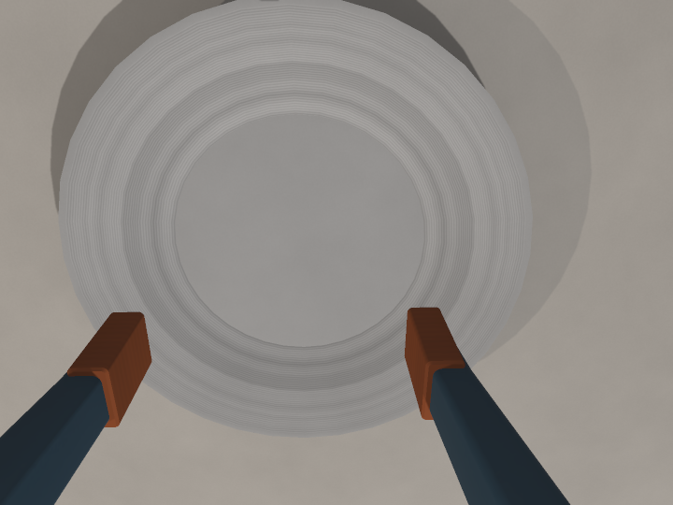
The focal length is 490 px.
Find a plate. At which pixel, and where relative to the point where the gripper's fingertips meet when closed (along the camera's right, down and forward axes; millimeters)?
(293, 210), offset (-6, -39, 115)

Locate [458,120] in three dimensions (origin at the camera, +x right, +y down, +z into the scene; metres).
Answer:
(0.051, -0.055, 0.205)

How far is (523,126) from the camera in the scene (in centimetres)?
22.2

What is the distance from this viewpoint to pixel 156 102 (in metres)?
0.202

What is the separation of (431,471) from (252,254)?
17.8cm

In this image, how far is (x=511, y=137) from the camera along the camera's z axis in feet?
0.663

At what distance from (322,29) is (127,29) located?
84 mm

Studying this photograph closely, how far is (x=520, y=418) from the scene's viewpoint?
0.943 feet

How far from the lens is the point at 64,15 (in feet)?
0.665

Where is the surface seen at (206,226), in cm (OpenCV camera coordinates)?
(-6.2, -1.2, 23.5)

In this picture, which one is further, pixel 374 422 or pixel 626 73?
pixel 374 422

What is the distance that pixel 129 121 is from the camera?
0.666 feet

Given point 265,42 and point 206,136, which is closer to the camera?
point 265,42

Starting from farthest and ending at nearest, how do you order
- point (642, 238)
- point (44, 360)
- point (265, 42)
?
point (44, 360) > point (642, 238) > point (265, 42)

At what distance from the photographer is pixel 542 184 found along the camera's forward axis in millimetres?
233

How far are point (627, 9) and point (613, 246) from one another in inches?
4.23

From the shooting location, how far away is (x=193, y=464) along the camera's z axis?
29.8 centimetres

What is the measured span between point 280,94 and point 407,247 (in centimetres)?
9.2
